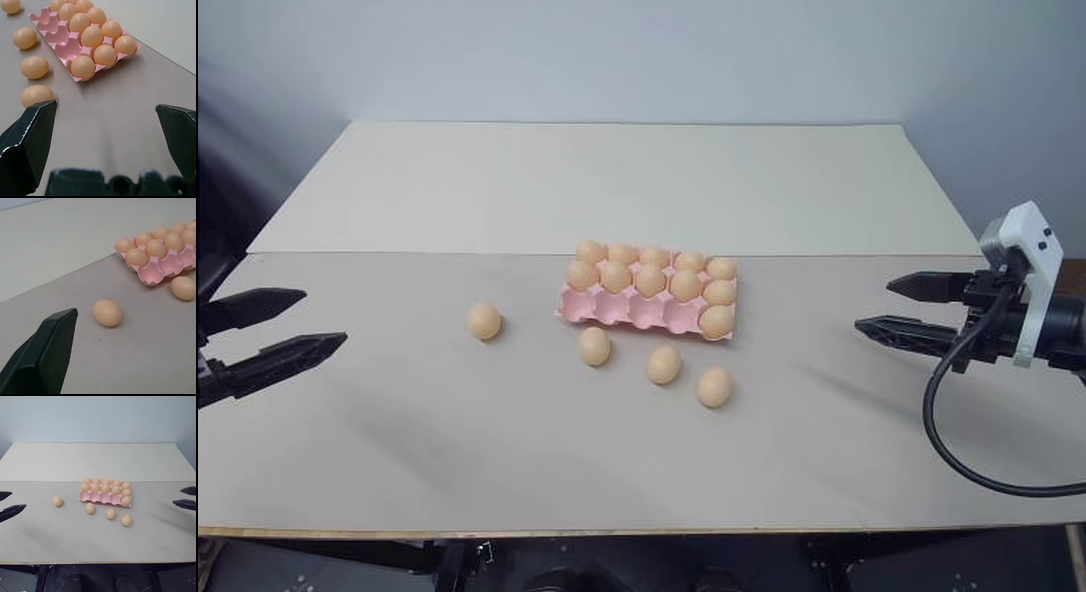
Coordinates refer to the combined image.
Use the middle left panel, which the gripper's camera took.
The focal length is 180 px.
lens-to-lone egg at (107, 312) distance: 265 mm
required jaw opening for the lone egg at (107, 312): 43 mm
